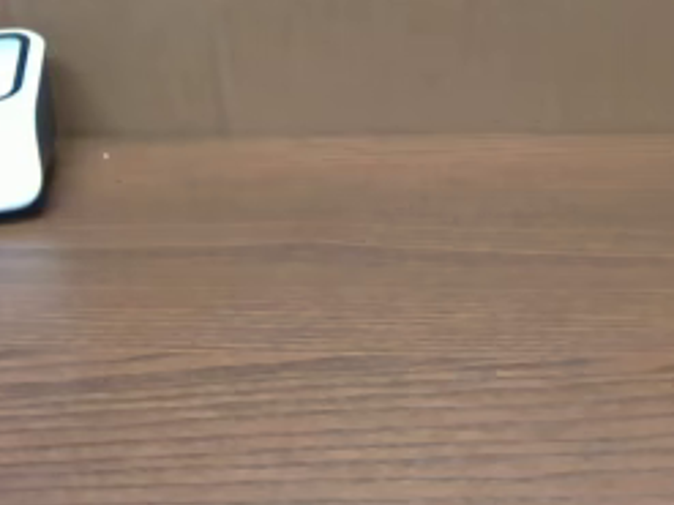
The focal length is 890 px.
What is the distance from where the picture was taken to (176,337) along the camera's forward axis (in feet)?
1.429

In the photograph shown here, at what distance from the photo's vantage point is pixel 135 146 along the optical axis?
25.07 inches

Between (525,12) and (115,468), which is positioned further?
(525,12)

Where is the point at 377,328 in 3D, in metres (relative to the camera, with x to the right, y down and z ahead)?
(0.020, 0.036, 0.429)

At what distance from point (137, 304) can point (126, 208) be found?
0.358 ft

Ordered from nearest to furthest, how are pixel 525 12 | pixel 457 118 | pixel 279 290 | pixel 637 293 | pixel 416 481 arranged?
pixel 416 481 < pixel 637 293 < pixel 279 290 < pixel 525 12 < pixel 457 118

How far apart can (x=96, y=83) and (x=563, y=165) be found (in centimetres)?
33.5

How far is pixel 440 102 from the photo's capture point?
609mm

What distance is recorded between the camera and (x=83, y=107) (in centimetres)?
65.6

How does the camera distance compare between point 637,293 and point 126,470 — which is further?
point 637,293

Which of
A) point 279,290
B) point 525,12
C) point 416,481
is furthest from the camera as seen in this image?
point 525,12

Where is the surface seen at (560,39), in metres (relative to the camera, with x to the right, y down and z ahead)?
(0.149, -0.142, 0.572)

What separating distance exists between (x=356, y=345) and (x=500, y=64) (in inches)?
10.29

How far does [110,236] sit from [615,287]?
0.286 metres

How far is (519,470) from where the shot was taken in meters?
0.343

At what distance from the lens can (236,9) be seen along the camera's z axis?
597mm

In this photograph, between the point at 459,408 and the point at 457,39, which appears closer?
the point at 459,408

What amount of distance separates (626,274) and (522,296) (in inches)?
2.29

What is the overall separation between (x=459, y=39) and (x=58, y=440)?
357mm

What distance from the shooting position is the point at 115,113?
0.653 metres

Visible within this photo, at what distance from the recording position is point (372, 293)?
17.89 inches

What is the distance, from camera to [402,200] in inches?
21.13

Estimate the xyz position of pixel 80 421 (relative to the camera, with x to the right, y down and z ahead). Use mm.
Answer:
(-107, 70, 389)
